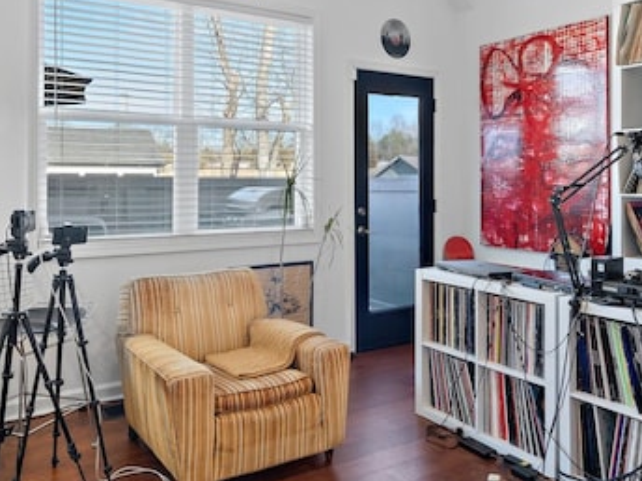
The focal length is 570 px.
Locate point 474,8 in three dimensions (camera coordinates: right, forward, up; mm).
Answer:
(1244, 4816, 1924)

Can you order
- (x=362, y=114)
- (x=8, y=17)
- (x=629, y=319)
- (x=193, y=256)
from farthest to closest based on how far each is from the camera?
1. (x=362, y=114)
2. (x=193, y=256)
3. (x=8, y=17)
4. (x=629, y=319)

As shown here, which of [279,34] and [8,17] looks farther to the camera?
[279,34]

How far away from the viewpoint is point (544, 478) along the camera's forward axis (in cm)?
275

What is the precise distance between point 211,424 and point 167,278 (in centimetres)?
87

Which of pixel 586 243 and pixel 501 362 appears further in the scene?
pixel 586 243

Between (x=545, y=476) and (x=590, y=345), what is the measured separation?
2.05ft

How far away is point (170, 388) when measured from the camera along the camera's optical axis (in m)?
2.27

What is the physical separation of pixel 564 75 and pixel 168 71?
2737 mm

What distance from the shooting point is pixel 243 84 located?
3.83 meters

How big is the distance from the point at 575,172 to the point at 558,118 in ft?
1.30

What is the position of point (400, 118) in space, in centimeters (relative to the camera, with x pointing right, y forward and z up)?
(62, 469, 99)

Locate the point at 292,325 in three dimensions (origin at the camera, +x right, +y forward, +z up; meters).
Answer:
(-0.17, 3.04, -0.44)

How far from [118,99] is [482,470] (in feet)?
9.04

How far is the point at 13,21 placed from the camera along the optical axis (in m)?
2.88

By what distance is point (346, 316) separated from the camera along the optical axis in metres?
4.47

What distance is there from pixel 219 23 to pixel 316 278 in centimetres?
193

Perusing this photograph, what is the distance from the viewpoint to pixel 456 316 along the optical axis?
316 cm

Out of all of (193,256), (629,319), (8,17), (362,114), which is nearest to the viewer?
(629,319)

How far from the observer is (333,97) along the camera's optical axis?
4227mm

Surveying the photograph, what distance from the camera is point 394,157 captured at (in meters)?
4.68

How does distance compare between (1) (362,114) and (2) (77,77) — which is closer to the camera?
(2) (77,77)

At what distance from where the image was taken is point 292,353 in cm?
284
